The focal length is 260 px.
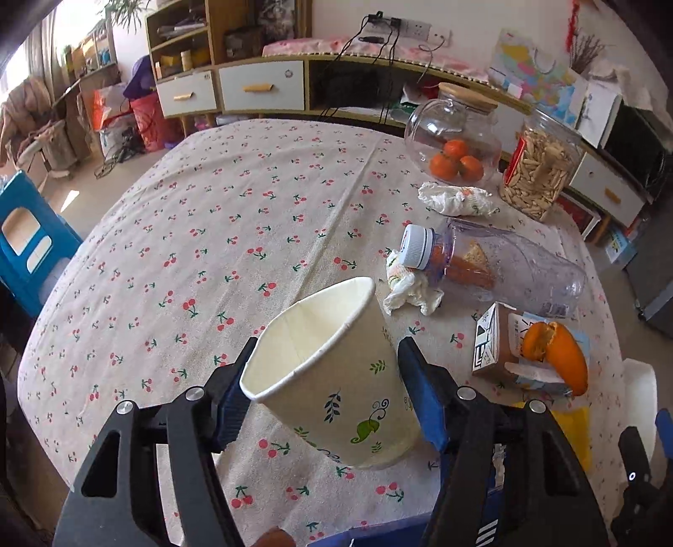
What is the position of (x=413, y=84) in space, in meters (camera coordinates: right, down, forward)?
(0.279, -0.661, 0.670)

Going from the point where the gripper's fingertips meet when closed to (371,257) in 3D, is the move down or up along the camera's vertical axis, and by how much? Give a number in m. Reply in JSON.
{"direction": "up", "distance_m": 0.053}

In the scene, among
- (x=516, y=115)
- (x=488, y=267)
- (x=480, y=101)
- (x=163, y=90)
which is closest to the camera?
(x=488, y=267)

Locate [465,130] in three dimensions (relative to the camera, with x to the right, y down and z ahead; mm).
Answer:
(173, -190, 261)

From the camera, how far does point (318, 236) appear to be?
236 mm

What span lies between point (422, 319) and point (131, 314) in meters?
0.254

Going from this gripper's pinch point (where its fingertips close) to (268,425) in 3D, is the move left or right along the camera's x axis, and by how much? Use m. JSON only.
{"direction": "left", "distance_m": 0.039}

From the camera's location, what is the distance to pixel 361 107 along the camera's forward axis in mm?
769

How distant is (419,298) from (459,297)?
48mm

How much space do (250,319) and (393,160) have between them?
28.5 centimetres

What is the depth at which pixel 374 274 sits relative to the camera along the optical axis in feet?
0.712

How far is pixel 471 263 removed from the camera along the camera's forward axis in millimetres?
164

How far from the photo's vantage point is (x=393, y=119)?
0.716 m

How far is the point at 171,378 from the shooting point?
0.506 feet

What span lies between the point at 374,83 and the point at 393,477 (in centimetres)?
100.7

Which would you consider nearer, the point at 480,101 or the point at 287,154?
the point at 480,101

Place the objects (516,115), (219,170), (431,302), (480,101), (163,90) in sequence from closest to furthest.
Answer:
1. (431,302)
2. (480,101)
3. (219,170)
4. (516,115)
5. (163,90)

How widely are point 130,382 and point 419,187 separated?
14.32 inches

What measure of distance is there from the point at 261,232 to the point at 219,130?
32.7cm

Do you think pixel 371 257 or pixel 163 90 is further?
pixel 163 90

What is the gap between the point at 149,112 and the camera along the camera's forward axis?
897 millimetres

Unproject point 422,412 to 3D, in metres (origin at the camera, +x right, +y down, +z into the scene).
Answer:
(0.031, 0.046, 0.077)

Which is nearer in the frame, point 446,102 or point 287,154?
point 446,102

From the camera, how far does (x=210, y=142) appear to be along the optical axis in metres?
0.374

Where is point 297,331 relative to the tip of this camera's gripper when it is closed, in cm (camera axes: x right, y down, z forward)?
(-1.8, -0.7, 0.4)

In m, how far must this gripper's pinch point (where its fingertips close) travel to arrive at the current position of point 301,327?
0.019

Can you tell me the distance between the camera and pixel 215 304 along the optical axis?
0.633ft
